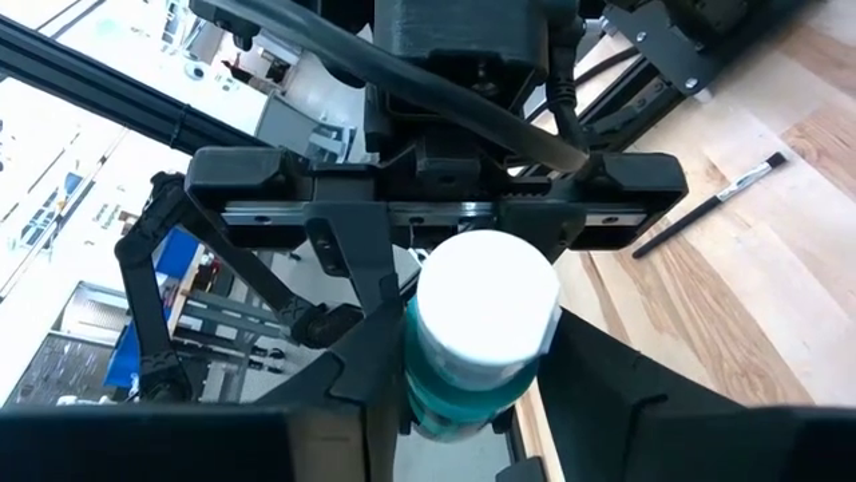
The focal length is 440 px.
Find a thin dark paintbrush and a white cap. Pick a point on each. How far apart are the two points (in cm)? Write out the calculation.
Thin dark paintbrush: at (709, 201), depth ≈ 36.0 cm
White cap: at (484, 311), depth ≈ 8.0 cm
Gap in the image plane ≈ 22.9 cm
Depth gap = 36.0 − 8.0 = 28.0 cm
Straight-line distance = √(gap in the image plane² + depth gap²) = √(22.9² + 28.0²) = 36.2 cm
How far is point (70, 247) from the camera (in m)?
3.538
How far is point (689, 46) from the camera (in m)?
0.406
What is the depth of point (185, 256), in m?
2.959
